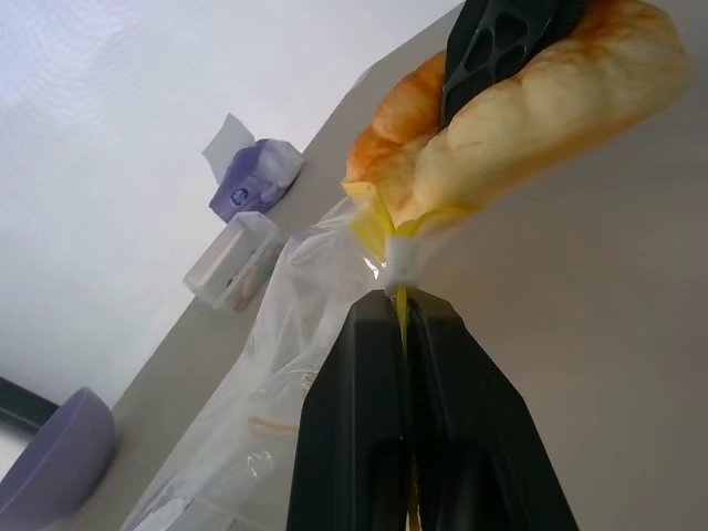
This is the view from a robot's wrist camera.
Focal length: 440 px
The actual distance between the spot at pixel (614, 51) and the spot at pixel (91, 363) is close to 85.9 centimetres.
The image puts the spot at pixel (59, 478) at a depth of 39.4 centimetres.
Between the spot at pixel (91, 363) and the spot at pixel (532, 66), the object deeper in the scene is the spot at pixel (91, 363).
The depth of the spot at pixel (382, 202) is 10.7 centimetres.
By my estimate, the spot at pixel (614, 51) is 8.6 centimetres from the camera.
